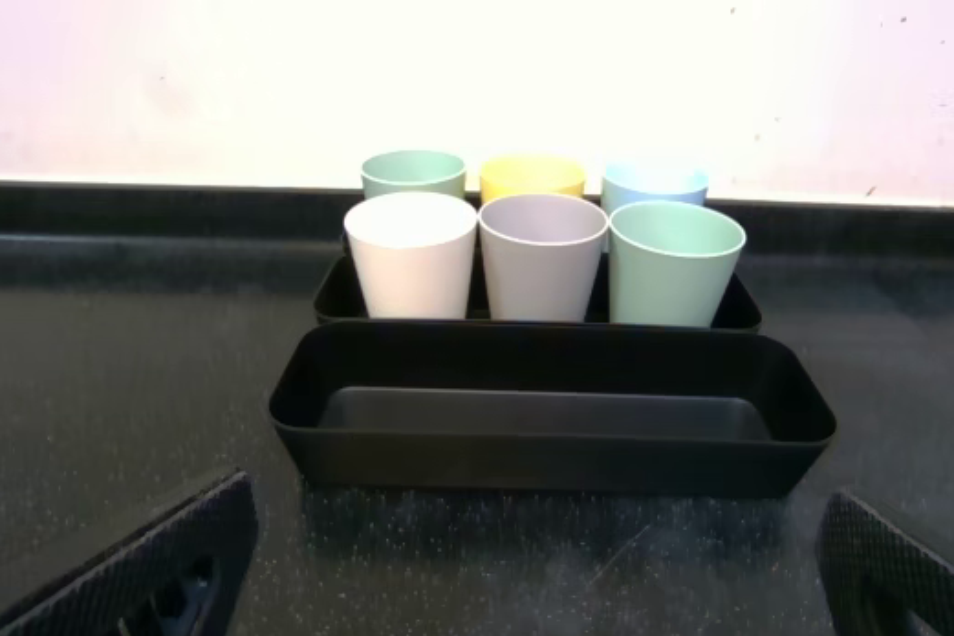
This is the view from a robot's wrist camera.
the black tray at <422, 404> major axis length - 0.267 meters
